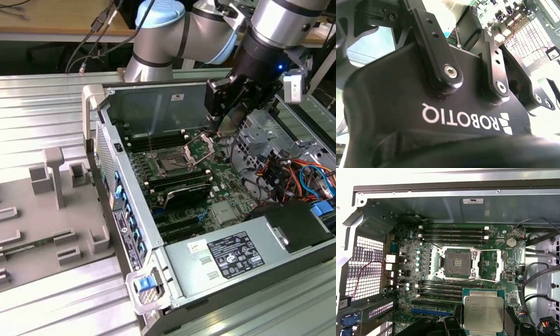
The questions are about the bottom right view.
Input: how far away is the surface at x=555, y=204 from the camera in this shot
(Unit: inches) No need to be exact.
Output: I'd say 8 inches.
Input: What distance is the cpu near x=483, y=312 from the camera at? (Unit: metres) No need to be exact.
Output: It's 0.14 metres away.
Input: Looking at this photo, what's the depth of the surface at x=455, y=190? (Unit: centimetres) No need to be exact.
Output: 18 centimetres or so.
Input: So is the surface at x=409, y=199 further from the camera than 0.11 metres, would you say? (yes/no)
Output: yes
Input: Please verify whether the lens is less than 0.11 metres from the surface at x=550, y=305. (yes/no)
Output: no
